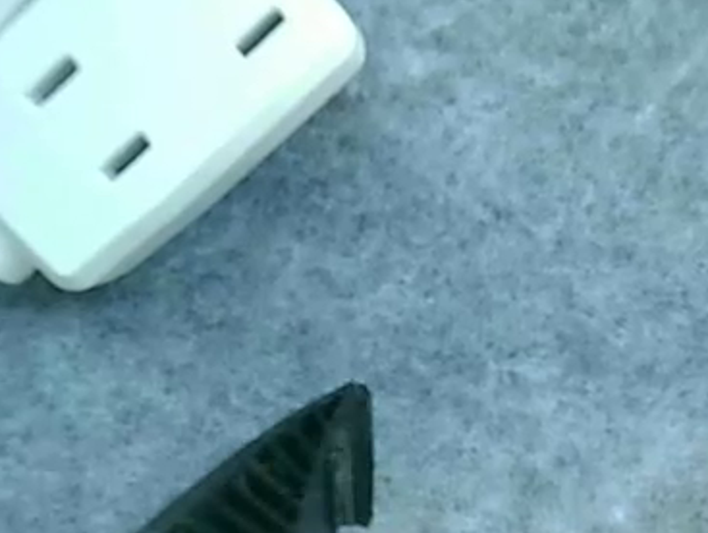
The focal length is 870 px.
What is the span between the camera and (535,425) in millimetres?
121

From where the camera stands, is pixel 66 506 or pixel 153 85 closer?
pixel 153 85

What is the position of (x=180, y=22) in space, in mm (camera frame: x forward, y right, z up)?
(102, -20, 28)

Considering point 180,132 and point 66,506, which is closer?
point 180,132

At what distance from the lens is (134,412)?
126mm

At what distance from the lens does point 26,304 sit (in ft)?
0.41

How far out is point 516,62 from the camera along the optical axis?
116 mm

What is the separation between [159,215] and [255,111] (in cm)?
1.7

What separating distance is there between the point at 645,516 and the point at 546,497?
15 millimetres

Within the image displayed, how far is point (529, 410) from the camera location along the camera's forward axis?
4.76 inches

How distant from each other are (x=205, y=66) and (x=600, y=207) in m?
0.06

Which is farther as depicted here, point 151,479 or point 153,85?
point 151,479

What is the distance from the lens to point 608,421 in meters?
0.12

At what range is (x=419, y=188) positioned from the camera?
0.12 metres

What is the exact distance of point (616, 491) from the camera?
12.2 centimetres

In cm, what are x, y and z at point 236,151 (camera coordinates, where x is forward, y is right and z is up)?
(10.3, -1.4, 1.3)

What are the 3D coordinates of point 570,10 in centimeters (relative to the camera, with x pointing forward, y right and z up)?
(11.5, 2.9, 3.5)

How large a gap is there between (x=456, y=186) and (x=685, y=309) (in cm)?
3.6

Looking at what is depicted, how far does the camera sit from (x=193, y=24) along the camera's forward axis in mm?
102

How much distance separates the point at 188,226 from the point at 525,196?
0.05 m
